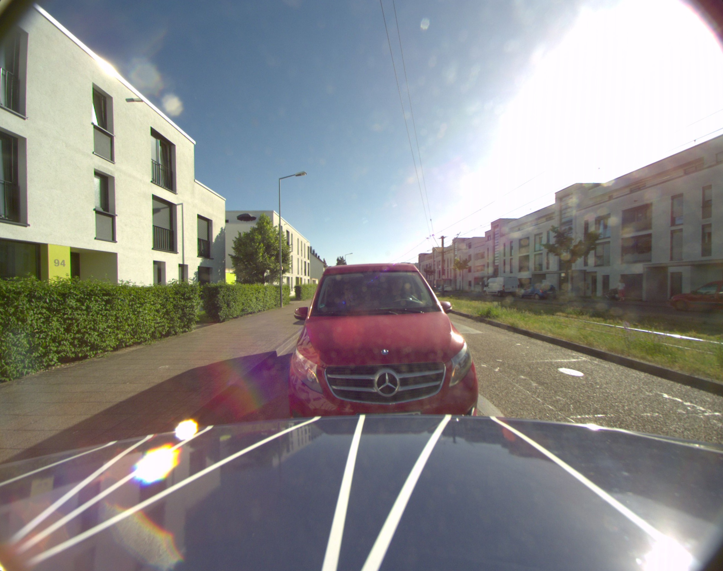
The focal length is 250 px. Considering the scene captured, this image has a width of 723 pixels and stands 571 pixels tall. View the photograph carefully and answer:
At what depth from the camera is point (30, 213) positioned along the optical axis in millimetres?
6805

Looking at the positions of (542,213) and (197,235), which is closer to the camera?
(197,235)

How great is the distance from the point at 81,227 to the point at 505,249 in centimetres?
4953

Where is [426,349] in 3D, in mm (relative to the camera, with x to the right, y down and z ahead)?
(605, 579, 2414)

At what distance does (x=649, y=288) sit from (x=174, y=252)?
106 ft

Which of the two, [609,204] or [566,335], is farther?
[609,204]

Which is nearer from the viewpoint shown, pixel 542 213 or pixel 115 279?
pixel 115 279

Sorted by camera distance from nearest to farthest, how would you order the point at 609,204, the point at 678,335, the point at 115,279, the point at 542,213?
the point at 678,335 < the point at 115,279 < the point at 609,204 < the point at 542,213

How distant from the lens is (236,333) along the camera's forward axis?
823 centimetres

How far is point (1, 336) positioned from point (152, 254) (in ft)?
27.3

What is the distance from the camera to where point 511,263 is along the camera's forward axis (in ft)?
139

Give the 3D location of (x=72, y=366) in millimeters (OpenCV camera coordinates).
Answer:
(-5475, 1472, 4781)

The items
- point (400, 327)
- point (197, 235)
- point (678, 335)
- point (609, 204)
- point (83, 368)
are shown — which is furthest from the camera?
point (609, 204)

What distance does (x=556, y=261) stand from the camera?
32.5 meters

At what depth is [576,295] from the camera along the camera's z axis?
1043 inches

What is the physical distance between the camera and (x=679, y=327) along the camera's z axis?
9200 millimetres

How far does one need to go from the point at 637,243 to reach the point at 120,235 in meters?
36.3

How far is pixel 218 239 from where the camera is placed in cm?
1590

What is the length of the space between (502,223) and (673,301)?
33.5 metres

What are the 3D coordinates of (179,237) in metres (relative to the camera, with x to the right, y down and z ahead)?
(-8.98, -2.50, 12.42)

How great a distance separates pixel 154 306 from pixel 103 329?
1329 millimetres

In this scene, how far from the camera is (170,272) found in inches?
465

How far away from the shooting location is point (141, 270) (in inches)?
404
